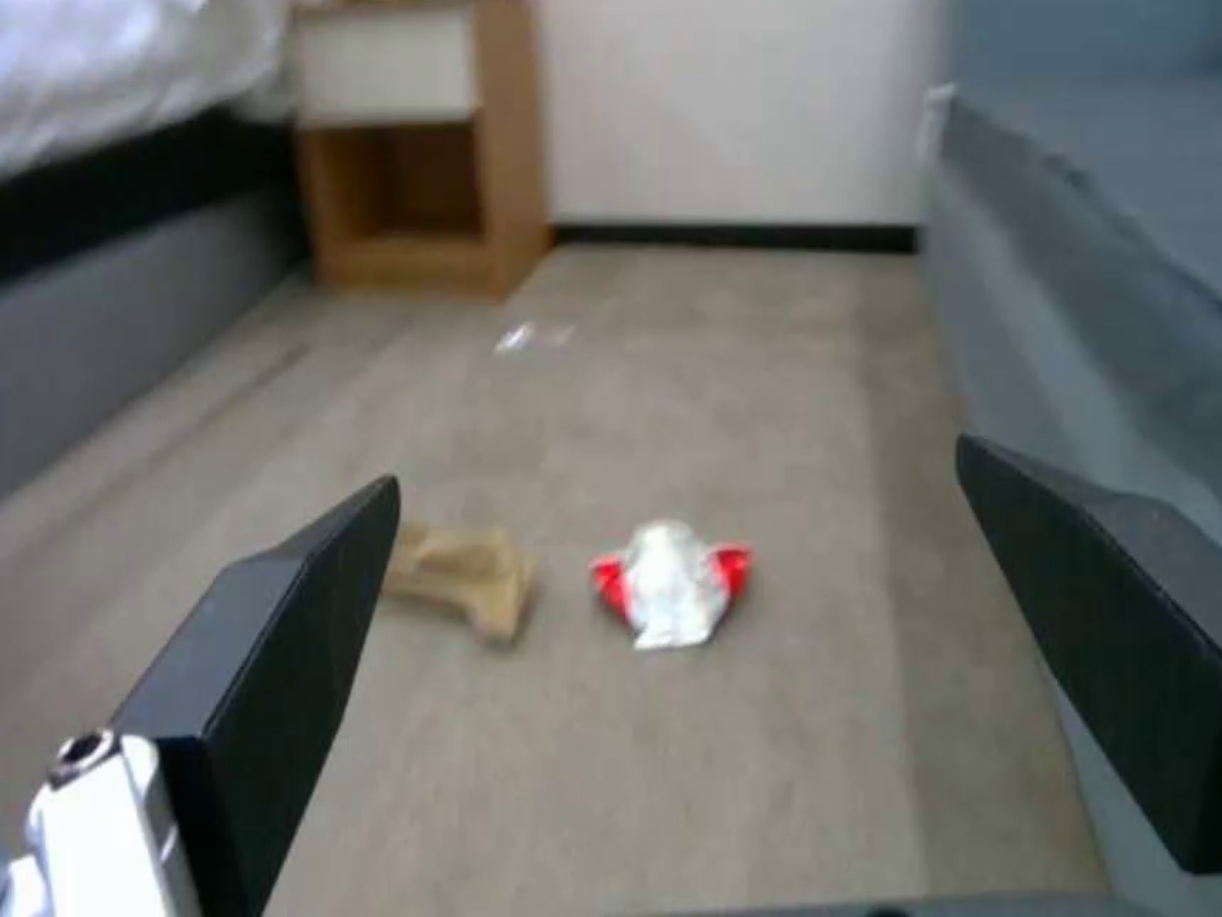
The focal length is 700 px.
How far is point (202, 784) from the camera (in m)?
0.070
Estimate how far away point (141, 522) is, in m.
0.850
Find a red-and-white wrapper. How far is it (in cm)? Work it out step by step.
Position in the image: (669, 585)
Opposite edges: (625, 620), (725, 543)
Apparent span = √((725 - 625)² + (620 - 543)²) = 126 px
Real span ≈ 12.6 cm
Depth = focal length × real span / apparent span = 700 × 12.6 / 126 = 70.0 cm
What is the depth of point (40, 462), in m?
0.953
